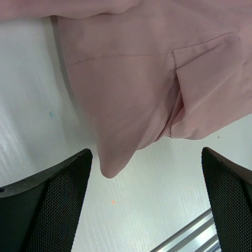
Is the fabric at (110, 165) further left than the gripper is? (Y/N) Y
